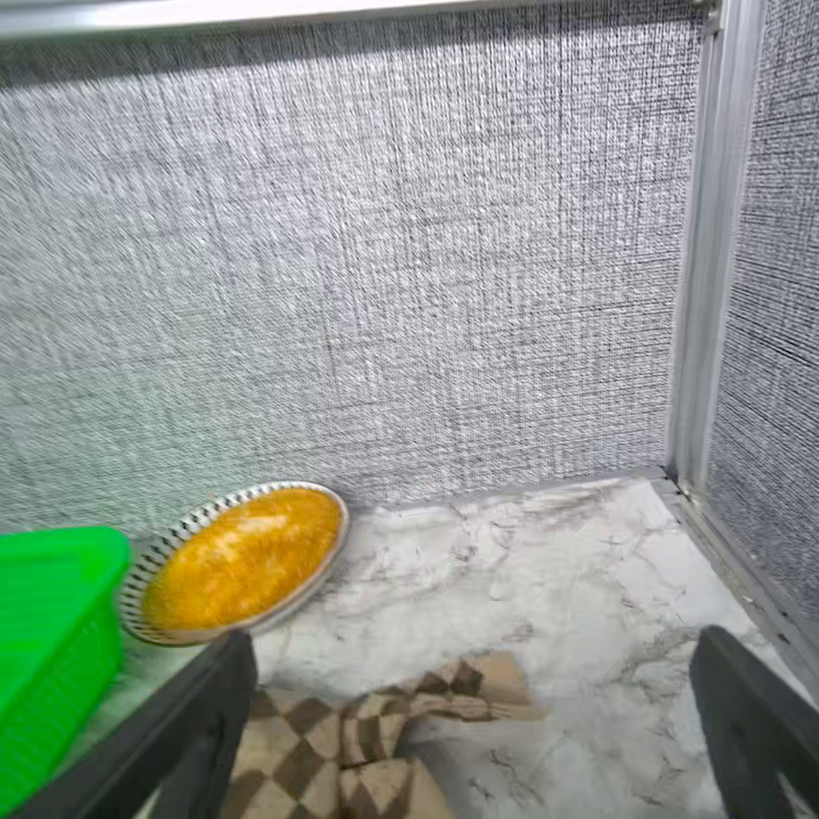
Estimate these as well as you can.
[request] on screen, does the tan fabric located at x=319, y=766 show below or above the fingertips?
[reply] below
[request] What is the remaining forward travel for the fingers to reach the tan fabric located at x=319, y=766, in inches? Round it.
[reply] 4 in
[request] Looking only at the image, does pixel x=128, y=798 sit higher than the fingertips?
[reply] no
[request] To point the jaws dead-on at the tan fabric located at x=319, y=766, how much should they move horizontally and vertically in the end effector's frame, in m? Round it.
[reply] left by 0.10 m, down by 0.24 m
